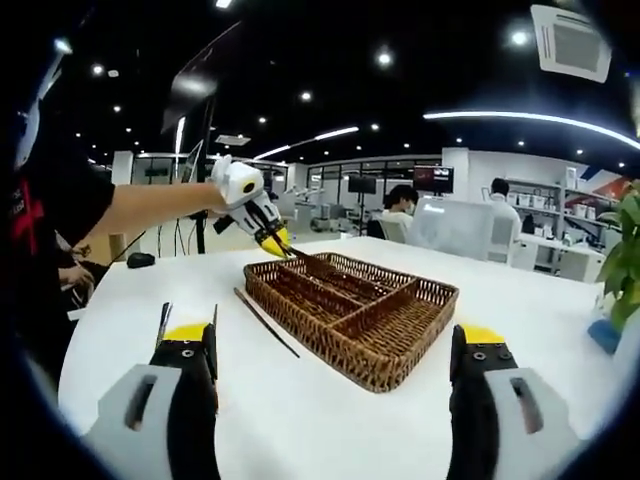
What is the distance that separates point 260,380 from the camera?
0.623 ft

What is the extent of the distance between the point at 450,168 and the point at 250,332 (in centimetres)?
312.0

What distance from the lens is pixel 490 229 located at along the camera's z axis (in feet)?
2.510

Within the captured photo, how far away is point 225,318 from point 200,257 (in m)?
0.374

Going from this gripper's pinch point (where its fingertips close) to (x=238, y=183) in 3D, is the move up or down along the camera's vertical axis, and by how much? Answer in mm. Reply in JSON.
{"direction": "up", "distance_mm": 135}

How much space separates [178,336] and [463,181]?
5428mm

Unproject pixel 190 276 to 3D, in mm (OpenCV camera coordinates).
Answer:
(-345, 107, 426)

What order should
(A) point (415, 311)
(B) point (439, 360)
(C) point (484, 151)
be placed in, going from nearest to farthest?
(B) point (439, 360) < (A) point (415, 311) < (C) point (484, 151)

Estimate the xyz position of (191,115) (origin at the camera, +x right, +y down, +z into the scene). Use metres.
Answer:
(-3.032, -2.544, 3.309)

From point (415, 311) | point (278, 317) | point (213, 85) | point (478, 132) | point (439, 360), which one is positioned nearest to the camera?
point (439, 360)

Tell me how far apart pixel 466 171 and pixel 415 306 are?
5141mm

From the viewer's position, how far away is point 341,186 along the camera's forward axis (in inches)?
228.27

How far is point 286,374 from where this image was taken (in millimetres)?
204

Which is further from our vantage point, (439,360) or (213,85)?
(213,85)

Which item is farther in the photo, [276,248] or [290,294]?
[290,294]

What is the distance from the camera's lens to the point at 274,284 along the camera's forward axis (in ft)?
1.438

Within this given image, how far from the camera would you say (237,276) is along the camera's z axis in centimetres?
47.2

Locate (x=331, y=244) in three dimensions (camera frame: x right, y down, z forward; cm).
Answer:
(0.1, 5.0, 91.5)

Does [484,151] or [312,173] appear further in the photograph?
[312,173]

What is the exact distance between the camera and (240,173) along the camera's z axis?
1.031 ft

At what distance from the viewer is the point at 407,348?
241 mm

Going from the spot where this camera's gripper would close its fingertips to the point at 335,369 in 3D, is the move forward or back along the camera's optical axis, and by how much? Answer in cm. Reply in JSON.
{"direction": "forward", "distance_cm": 8.5}

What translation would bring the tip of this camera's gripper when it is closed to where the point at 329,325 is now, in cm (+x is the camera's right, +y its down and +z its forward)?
(-1.4, 5.4, 10.5)

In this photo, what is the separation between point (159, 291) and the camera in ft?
1.054

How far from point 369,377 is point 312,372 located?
7.1 centimetres

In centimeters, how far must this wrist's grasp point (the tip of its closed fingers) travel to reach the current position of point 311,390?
13.6

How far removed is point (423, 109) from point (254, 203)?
406.8cm
